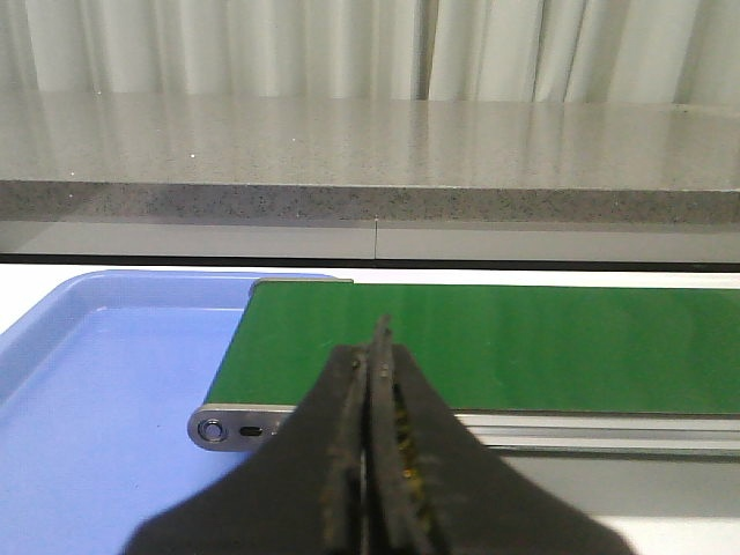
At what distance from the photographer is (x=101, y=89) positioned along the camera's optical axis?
1065 mm

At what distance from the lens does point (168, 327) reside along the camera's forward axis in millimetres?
499

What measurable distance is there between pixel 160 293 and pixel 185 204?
4.32 inches

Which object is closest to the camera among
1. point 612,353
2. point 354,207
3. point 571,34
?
point 612,353

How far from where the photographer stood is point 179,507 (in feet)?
0.206

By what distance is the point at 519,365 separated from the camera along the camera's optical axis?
0.343 meters

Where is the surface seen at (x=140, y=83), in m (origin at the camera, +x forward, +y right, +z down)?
(1.061, -0.428, -0.312)

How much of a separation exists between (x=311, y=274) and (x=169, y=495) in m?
0.264

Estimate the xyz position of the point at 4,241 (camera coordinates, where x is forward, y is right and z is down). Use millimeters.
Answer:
(617, -396, -12)

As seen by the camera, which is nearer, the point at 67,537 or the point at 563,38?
the point at 67,537

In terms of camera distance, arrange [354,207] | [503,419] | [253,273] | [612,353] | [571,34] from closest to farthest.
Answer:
[503,419] < [612,353] < [253,273] < [354,207] < [571,34]

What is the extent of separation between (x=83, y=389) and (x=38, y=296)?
0.578 feet

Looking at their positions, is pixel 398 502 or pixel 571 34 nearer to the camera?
pixel 398 502

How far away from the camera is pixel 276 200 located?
1.940 feet

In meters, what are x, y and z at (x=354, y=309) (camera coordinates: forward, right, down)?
(0.405, -0.012, 0.041)

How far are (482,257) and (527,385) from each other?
0.318m

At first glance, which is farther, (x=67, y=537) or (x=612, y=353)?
(x=612, y=353)

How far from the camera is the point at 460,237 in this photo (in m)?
0.621

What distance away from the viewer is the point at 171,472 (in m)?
0.347

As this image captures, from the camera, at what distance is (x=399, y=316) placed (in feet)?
1.297

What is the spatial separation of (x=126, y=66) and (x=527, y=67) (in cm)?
74.6

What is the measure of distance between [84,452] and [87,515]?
0.172ft

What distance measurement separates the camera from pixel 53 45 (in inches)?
40.44
